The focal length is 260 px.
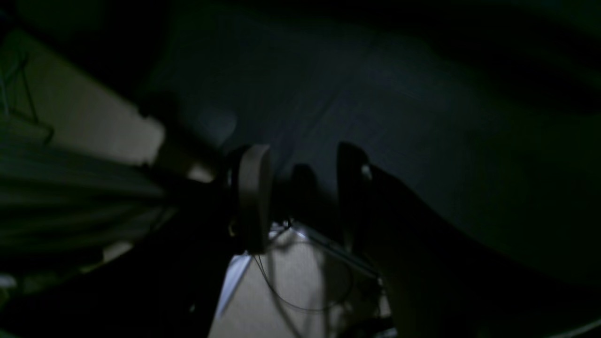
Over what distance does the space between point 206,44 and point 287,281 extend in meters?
0.209

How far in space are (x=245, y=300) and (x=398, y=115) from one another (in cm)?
18.6

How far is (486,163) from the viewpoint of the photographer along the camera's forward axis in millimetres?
188

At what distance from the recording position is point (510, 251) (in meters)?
0.181

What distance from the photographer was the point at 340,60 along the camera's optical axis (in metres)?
0.209

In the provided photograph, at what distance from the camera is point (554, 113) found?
0.612 feet

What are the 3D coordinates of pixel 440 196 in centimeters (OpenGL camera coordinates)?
(10.3, -2.0, -19.0)

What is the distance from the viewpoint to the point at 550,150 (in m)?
0.185

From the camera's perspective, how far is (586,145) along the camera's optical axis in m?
0.182

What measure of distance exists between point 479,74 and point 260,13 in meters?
0.184

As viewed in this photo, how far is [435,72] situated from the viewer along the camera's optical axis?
0.200m

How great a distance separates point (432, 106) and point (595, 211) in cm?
13.4

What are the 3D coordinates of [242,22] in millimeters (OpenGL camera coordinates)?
(-50, 127, -221)

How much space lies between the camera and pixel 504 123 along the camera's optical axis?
0.190 m

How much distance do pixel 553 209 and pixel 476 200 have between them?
53 mm

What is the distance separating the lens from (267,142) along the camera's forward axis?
0.682ft

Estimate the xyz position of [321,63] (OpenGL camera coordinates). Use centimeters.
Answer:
(1.7, 8.7, -21.0)

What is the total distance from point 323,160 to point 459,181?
0.101 metres
